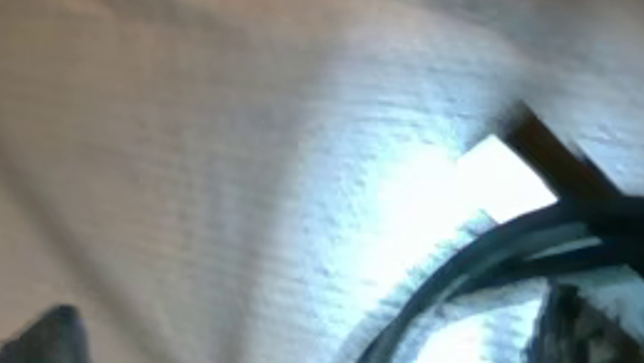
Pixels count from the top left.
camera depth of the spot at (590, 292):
15.2 cm
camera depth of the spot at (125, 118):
18.0 cm
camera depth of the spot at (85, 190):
19.3 cm
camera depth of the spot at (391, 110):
15.4 cm
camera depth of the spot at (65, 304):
21.0 cm
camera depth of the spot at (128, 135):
18.1 cm
